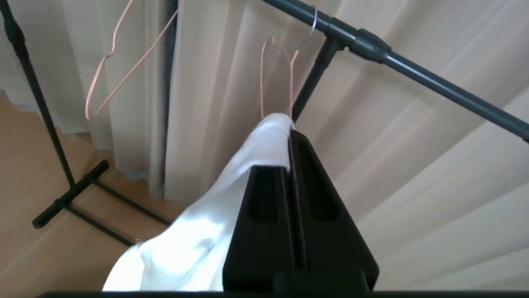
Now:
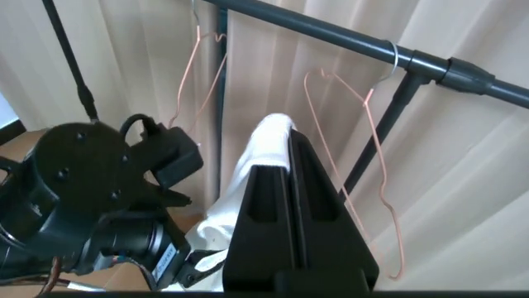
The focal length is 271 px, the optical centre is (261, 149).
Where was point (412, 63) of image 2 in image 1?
[329, 28]
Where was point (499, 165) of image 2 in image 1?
[409, 143]
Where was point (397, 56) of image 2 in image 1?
[316, 20]
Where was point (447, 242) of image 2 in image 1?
[365, 211]
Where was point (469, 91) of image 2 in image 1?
[372, 59]
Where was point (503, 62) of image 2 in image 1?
[416, 50]
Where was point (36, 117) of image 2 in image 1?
out of view
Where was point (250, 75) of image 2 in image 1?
[201, 37]
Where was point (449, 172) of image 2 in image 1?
[369, 146]
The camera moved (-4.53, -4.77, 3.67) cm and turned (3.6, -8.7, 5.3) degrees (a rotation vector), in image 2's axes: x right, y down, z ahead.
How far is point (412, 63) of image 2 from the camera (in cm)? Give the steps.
Same point in image 1: (329, 28)
Lens distortion: small
With the camera's turn undone = (329, 28) rotated by (-3.6, 8.7, -5.3) degrees = (361, 35)
Shift in x = 361 - 412 = -51 px
Pixels from centre = 361 - 261 = 100 px
Depth = (focal length * move right - pixels from centre * move ahead) / shift = (271 * (-4.53) - 100 * 3.67) / (-51) = (-1227.63 - 367) / (-51) = -1594.63 / (-51) = 31.3 cm
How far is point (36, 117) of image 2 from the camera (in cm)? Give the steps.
Same point in image 1: out of view, so can't triangulate
Depth by eye: about 158.1 cm
